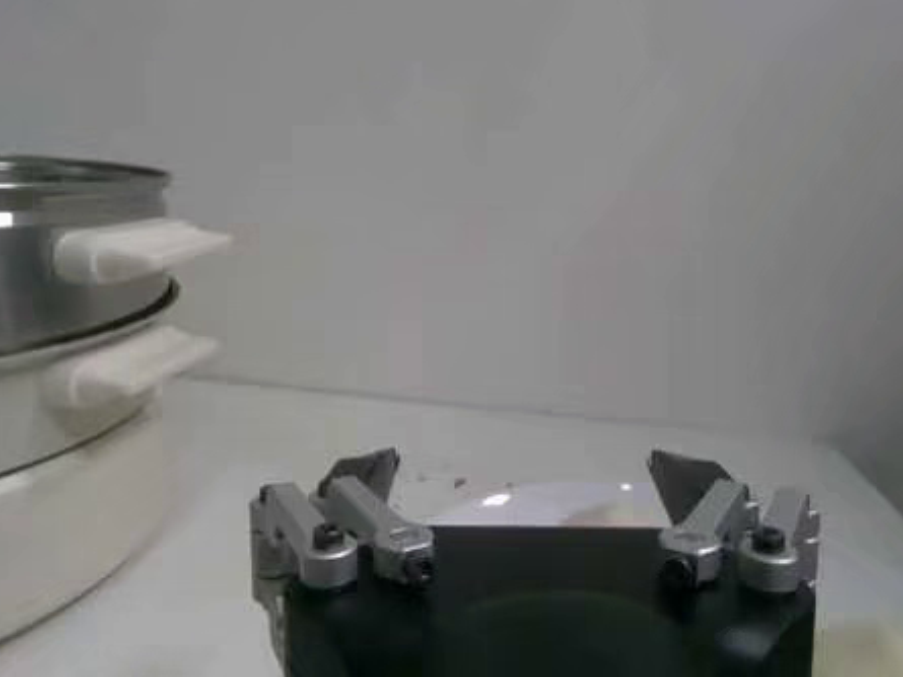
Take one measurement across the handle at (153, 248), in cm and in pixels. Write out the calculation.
True span ≈ 9.1 cm
Opposite edges: (53, 262), (230, 238)
Apparent span = √((230 − 53)² + (262 − 238)²) = 179 px
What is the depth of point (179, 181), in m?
0.632
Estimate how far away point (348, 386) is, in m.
0.663
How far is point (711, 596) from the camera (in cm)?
14.1
